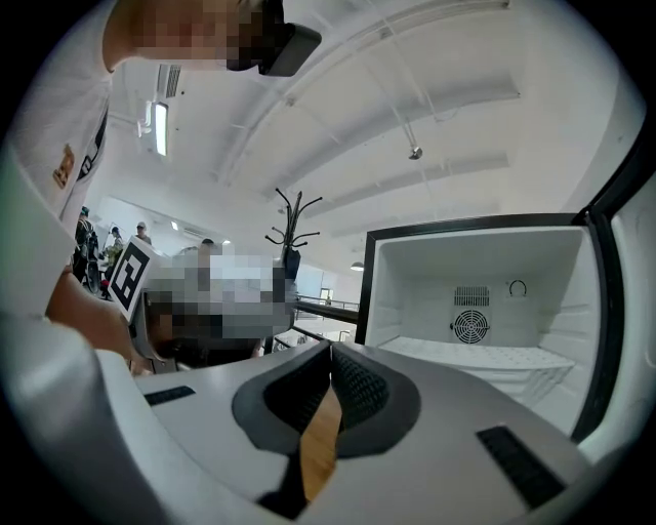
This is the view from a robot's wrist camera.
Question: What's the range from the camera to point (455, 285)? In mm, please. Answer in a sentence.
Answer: Point (455, 285) appears at a camera distance of 348 mm.

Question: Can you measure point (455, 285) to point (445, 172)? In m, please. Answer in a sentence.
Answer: The estimated distance from point (445, 172) to point (455, 285) is 3.843 m.

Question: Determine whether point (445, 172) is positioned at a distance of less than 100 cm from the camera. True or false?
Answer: false

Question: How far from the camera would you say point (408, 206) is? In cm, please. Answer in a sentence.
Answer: Point (408, 206) appears at a camera distance of 396.8 cm.

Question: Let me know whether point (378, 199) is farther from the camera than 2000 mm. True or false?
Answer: true

